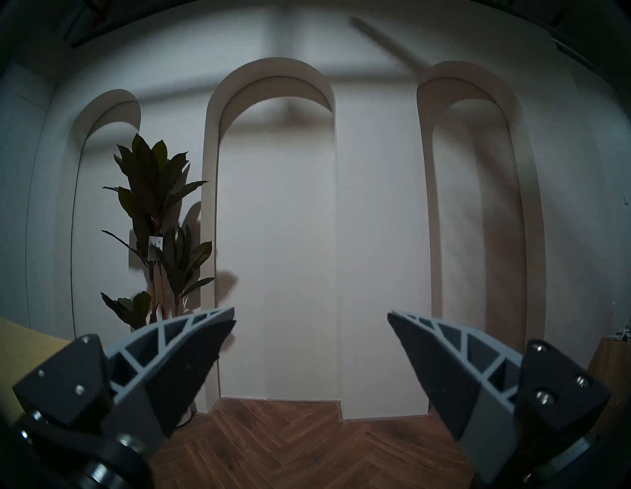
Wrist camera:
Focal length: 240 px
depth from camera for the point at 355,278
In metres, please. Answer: 1.29 metres, roughly.
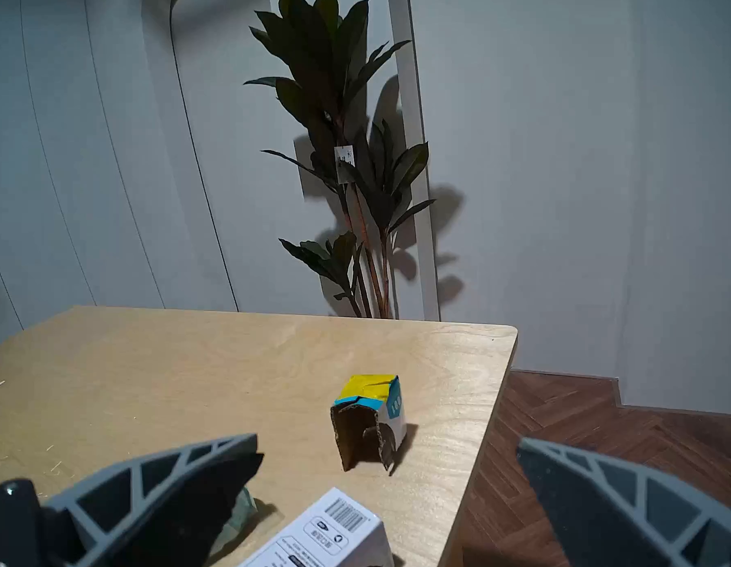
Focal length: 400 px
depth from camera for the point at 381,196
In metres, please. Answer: 1.46 metres, roughly.
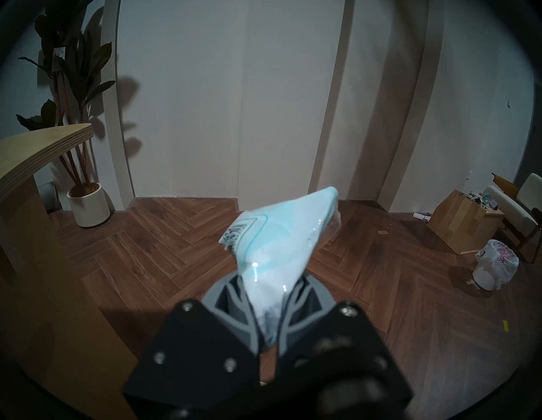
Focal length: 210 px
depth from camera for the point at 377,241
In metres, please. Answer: 1.35 metres, roughly.
